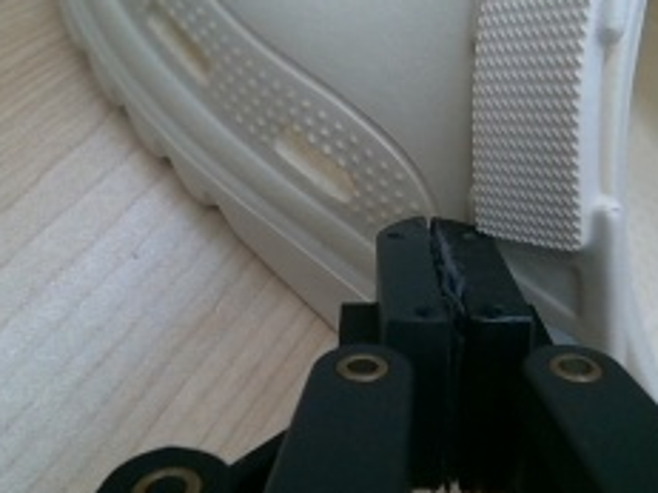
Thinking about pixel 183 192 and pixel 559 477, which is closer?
pixel 559 477

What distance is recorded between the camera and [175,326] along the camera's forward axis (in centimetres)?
14.0

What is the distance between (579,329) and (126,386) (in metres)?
0.093

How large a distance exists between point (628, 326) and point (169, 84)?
0.304ft

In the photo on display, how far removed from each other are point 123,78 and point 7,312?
5.5 cm

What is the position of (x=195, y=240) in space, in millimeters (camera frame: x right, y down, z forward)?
(-31, -1, 148)

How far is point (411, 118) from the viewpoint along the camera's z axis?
0.350 feet

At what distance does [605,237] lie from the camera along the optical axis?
82 mm

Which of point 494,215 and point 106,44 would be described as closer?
point 494,215

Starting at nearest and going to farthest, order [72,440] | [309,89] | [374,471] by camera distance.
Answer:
[374,471], [309,89], [72,440]

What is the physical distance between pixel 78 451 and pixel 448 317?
0.285ft

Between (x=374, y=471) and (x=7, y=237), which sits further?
(x=7, y=237)

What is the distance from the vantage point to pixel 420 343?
79mm

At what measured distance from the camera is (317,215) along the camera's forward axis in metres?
0.120

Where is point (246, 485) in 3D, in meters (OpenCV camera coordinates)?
(-0.009, 0.025, 0.064)

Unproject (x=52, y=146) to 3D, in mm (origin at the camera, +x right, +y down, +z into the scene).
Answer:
(-63, -23, 147)

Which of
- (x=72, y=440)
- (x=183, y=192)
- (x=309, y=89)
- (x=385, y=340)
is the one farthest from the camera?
(x=183, y=192)

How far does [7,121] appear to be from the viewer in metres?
0.146

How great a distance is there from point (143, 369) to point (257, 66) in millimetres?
71

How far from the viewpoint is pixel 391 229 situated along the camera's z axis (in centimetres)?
10.4

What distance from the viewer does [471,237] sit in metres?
0.097

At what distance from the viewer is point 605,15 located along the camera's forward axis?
0.073 meters

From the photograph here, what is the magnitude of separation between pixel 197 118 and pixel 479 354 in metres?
0.073
